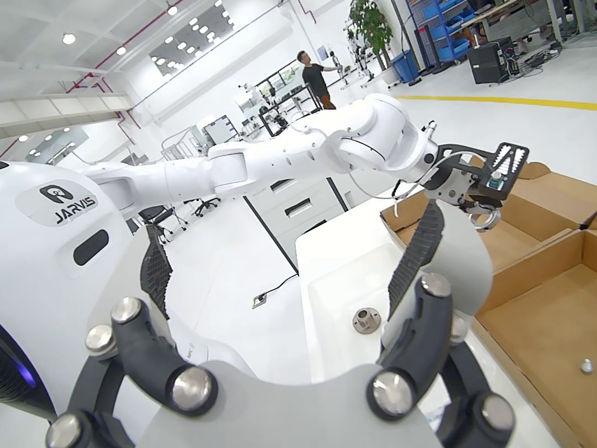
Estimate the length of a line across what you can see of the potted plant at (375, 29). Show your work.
Real size: about 44.4 cm
Edge pixels: (363, 37), (387, 22)
Size in pixels = sqrt((387 - 363)^2 + (37 - 22)^2) = 28 px
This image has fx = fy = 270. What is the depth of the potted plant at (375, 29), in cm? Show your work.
Distance from the camera = focal length * real size / size in pixels = 270 * 44.4 / 28 = 428.1 cm
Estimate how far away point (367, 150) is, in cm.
37.5
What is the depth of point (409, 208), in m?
0.686
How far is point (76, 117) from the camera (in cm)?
551.6
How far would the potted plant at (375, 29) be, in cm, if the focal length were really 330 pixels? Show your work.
Distance from the camera = focal length * real size / size in pixels = 330 * 44.4 / 28 = 523.3 cm
